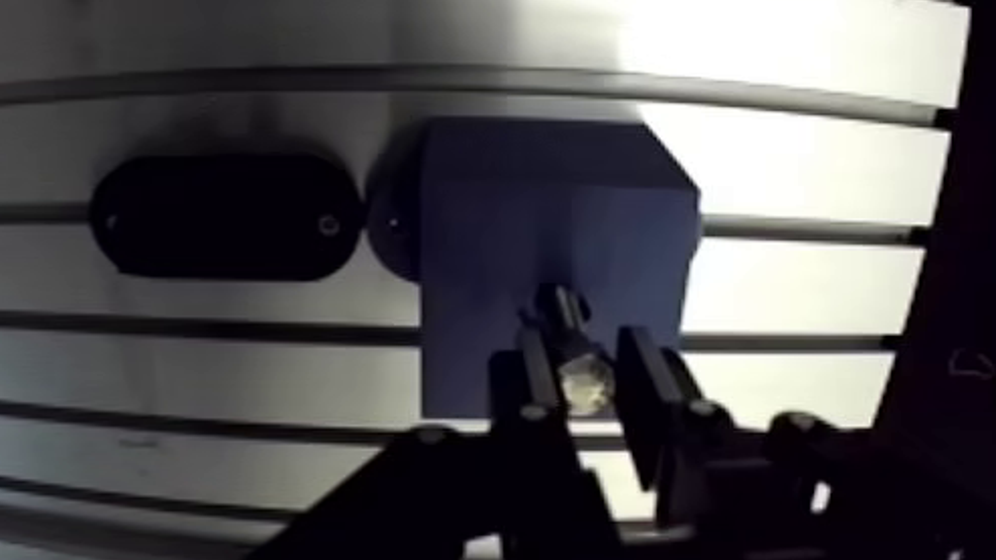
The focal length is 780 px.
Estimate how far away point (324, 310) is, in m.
0.30
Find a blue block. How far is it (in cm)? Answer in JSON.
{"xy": [554, 249], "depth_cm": 20.5}
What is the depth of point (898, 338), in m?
0.30
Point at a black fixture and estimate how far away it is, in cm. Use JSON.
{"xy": [225, 219], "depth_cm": 26.4}
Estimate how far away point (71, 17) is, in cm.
24.5
